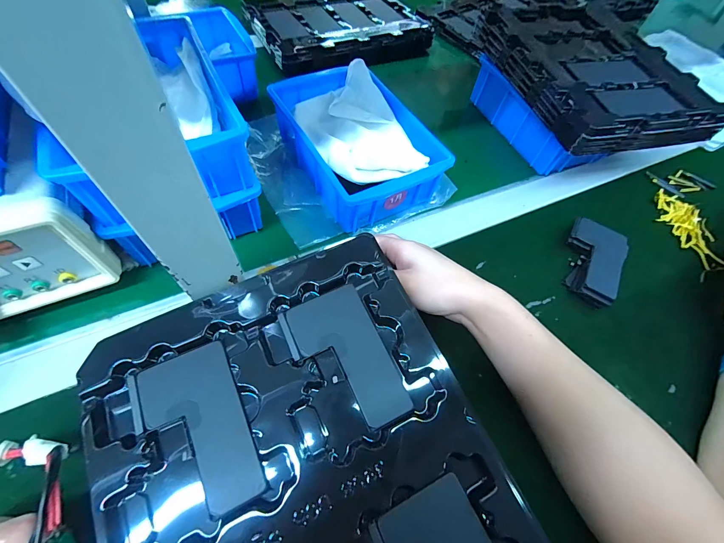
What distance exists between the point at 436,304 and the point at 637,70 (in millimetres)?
433

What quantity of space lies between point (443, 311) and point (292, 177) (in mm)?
247

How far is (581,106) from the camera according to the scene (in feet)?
1.201

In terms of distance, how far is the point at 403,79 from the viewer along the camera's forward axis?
1.946 feet

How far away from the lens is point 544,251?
374 mm

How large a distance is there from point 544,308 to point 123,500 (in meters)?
0.367

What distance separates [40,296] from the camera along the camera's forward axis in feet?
0.884

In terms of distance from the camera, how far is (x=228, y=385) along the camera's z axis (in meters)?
0.206

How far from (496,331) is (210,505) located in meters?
0.221

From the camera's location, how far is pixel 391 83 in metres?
0.593

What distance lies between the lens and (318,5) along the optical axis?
57.7 cm

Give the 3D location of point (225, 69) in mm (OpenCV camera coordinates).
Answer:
(-167, -248, 398)

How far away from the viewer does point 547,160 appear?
0.423 m

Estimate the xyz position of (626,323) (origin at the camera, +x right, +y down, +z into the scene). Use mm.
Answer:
(276, 55, 340)

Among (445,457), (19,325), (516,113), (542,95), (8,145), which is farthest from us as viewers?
(516,113)

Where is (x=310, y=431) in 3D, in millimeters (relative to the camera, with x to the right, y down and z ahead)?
(-32, 99, 201)

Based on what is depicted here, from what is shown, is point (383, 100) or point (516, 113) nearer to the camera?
point (383, 100)

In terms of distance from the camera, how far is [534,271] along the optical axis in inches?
14.11

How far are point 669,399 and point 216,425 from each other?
38.4 centimetres

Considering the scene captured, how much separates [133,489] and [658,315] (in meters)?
0.479

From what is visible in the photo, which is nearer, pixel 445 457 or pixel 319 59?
pixel 445 457

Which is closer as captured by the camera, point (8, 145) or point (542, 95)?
point (8, 145)

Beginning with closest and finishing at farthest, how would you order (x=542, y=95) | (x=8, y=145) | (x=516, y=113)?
(x=8, y=145), (x=542, y=95), (x=516, y=113)
